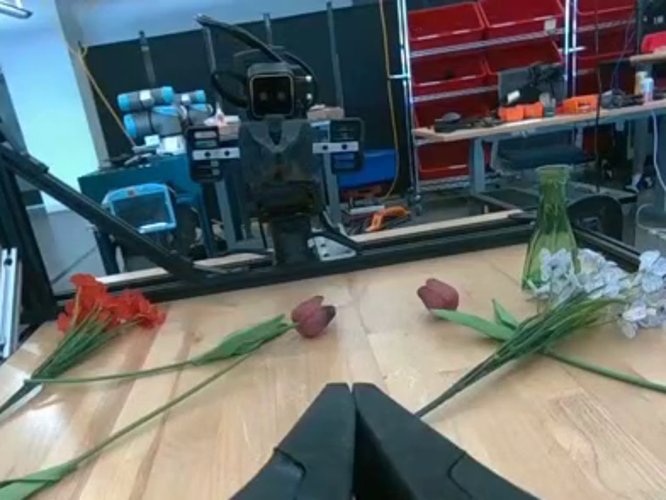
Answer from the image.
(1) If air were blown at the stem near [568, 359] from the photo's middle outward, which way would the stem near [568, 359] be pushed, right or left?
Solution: Right.
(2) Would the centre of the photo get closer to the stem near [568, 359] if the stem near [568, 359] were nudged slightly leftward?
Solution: Yes.
